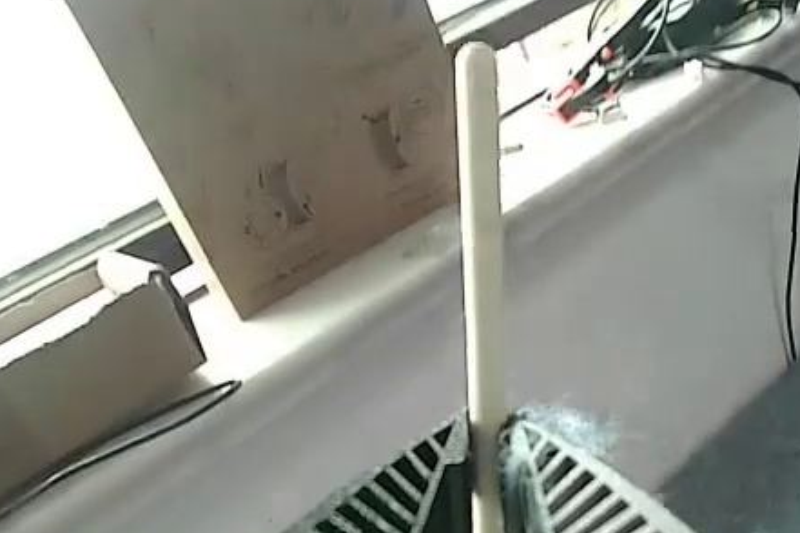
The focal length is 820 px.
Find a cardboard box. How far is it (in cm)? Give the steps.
Position in the image: (267, 86)
Opposite edges: (151, 154), (441, 45)
Size in the image = sqrt((441 - 151)^2 + (154 - 45)^2) = 310 px
Actual size: about 18.4 cm
Distance from the camera = focal length * actual size / size in the image = 820 * 18.4 / 310 = 48.7 cm
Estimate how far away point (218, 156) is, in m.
0.44
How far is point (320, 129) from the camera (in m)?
0.47
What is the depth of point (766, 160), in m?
0.68
